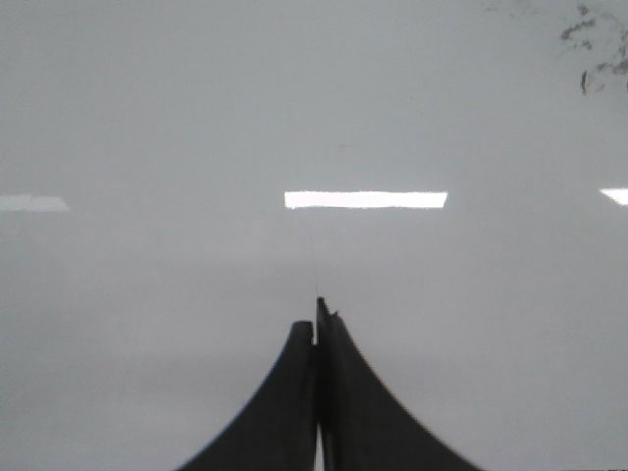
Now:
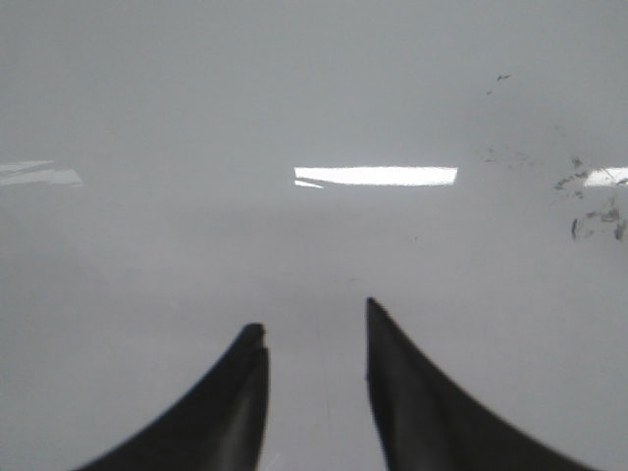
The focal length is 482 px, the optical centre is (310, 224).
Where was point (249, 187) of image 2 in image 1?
[228, 47]
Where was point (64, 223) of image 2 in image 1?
[23, 92]
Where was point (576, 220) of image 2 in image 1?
[585, 74]
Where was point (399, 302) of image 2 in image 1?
[395, 169]
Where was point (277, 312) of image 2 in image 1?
[259, 184]
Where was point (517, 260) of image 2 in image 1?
[523, 119]
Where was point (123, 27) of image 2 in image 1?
out of view
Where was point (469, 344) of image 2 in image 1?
[473, 213]
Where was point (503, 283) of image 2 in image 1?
[509, 144]
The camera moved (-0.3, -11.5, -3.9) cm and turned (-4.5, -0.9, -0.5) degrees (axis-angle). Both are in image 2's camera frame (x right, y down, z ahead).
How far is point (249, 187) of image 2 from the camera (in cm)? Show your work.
Match in image 1: (228, 47)
Lens distortion: small
Without the rotation = (228, 47) rotated by (4.5, 0.9, 0.5) degrees = (235, 2)
Shift in y = 2 - 187 = -185 px
Pixels from centre = 2 - 224 = -222 px
Depth = (focal length · move down - pixels from centre · move ahead) / shift = (482 · (-11.5) - (-222) · (-3.9)) / (-185) = (-5543 - 865.8) / (-185) = -6408.8 / (-185) = 34.6 cm
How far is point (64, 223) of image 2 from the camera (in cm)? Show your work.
Match in image 1: (23, 92)
Lens distortion: small
Without the rotation = (23, 92) rotated by (4.5, 0.9, 0.5) degrees = (27, 49)
Shift in y = 49 - 223 = -174 px
Pixels from centre = 49 - 224 = -175 px
Depth = (focal length · move down - pixels from centre · move ahead) / shift = (482 · (-11.5) - (-175) · (-3.9)) / (-174) = (-5543 - 682.5) / (-174) = -6225.5 / (-174) = 35.8 cm
